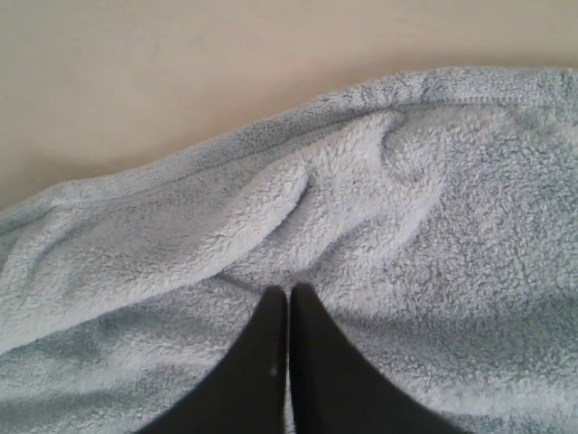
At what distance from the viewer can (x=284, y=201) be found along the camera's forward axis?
240mm

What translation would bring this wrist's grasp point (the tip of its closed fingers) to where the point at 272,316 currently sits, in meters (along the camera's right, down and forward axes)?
(-0.003, -0.006, -0.023)

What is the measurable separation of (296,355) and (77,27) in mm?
303

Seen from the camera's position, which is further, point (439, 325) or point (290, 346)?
point (439, 325)

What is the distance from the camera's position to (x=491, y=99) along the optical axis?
22.1 centimetres

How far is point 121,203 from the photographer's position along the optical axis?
0.28 m

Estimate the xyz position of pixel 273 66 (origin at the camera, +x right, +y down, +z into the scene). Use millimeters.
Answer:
(-8, -77, 261)

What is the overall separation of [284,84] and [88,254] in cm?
15.8

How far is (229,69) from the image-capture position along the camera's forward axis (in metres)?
0.27

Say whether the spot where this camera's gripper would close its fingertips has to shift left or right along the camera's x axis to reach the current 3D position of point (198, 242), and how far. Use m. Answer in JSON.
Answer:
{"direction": "left", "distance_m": 0.051}

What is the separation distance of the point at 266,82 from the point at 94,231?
14.1 cm

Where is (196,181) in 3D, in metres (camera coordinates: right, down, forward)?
(-0.054, -0.010, 0.265)

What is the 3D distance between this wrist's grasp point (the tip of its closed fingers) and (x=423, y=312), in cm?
11.9

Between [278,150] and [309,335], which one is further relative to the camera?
[278,150]

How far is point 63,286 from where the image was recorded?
0.28 meters

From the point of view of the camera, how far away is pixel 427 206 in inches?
8.75

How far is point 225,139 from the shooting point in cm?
26.2

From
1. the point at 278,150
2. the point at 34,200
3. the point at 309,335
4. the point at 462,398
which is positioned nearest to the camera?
the point at 309,335

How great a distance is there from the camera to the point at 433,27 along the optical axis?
0.23m

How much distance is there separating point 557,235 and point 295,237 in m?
0.12

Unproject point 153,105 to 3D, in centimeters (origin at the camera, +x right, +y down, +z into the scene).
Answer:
(-8.4, -5.9, 28.2)

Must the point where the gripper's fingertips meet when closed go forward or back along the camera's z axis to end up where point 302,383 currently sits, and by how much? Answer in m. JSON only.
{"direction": "back", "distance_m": 0.040}

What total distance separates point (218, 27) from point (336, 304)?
18.0cm

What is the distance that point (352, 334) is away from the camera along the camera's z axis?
223 millimetres

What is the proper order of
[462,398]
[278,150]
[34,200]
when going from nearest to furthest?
[462,398] < [278,150] < [34,200]

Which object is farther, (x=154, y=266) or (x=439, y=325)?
(x=154, y=266)
